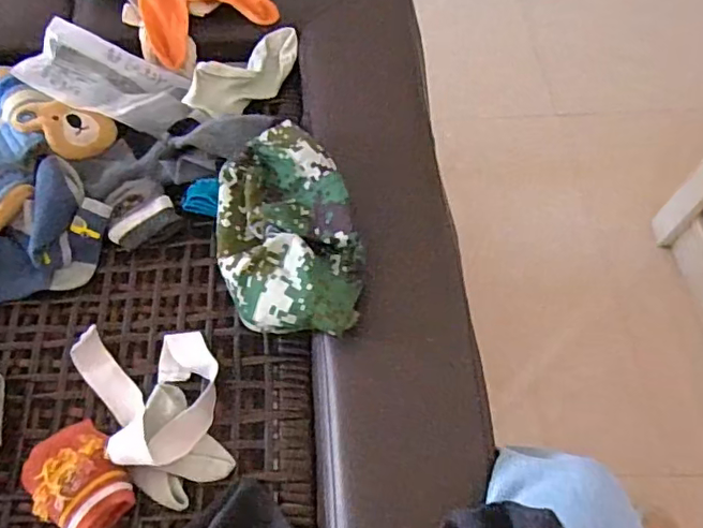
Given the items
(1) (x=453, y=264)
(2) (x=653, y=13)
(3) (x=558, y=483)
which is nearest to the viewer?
(3) (x=558, y=483)

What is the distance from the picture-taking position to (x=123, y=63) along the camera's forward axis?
2.298 feet

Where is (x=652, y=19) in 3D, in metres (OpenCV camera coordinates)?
(0.704, -0.580, 1.515)

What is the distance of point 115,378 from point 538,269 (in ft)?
3.540

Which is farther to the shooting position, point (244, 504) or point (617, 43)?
point (617, 43)

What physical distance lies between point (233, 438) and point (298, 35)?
0.481 metres

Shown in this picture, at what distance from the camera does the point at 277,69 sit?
72.6 centimetres

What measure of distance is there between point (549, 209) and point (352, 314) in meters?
0.987

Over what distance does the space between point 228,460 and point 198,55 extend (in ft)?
1.631

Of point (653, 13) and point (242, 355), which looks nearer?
point (242, 355)

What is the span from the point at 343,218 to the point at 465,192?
95.4 cm

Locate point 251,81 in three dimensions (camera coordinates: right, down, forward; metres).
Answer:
(-0.123, -0.223, 0.717)

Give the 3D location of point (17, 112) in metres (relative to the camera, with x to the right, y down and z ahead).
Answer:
(-0.387, -0.176, 0.648)

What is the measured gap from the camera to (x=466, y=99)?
4.838ft

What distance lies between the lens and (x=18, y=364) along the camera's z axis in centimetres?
58.8

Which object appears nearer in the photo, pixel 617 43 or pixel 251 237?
pixel 251 237

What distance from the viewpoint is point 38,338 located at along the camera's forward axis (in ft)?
1.960

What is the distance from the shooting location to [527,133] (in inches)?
57.12

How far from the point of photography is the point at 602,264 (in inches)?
52.74

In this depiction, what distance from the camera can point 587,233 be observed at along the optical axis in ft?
4.442

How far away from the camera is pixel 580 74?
1482mm

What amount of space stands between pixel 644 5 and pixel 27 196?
4.892 ft

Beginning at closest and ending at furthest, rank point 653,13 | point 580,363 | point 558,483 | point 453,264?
point 558,483, point 453,264, point 580,363, point 653,13
